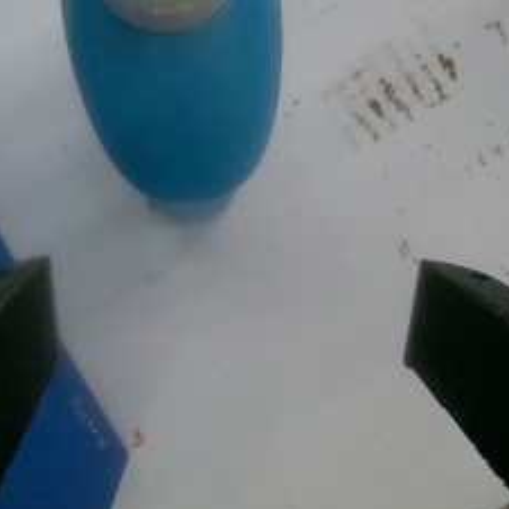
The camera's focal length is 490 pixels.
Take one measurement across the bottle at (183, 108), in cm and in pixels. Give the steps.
True size ≈ 4.7 cm
Opposite edges: (86, 108), (275, 108)
Size in the image = 275 − 86 = 189 px
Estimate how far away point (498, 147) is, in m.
0.27
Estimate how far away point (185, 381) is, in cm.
28.3
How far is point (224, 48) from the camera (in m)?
0.10
